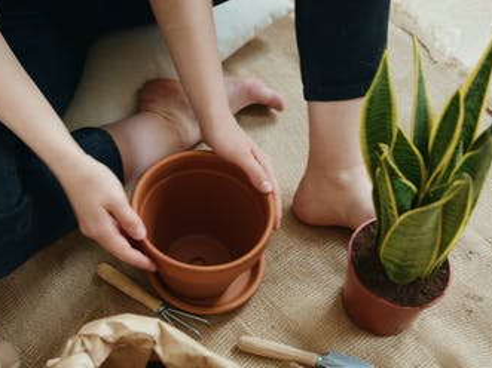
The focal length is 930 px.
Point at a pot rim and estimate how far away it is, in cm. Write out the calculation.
Location: (193, 267)
Opposite edges: (141, 177), (260, 255)
Size in pixels = sqrt((260 - 141)**2 + (255 - 177)**2) = 142 px
Actual size ~ 17.0 cm
Depth = focal length * actual size / size in pixels = 930 * 17.0 / 142 = 111.3 cm
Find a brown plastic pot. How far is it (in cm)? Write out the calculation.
Location: (201, 223)
Opposite edges: (179, 153), (223, 291)
Size in pixels = sqrt((223 - 179)**2 + (291 - 153)**2) = 145 px
Actual size ~ 18.3 cm
Depth = focal length * actual size / size in pixels = 930 * 18.3 / 145 = 117.4 cm
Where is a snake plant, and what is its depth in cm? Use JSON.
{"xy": [427, 166], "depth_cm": 102.6}
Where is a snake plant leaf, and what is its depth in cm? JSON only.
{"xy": [480, 83], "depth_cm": 96.9}
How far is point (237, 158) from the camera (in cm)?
111.7
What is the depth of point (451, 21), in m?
1.533
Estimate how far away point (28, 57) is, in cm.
115.2
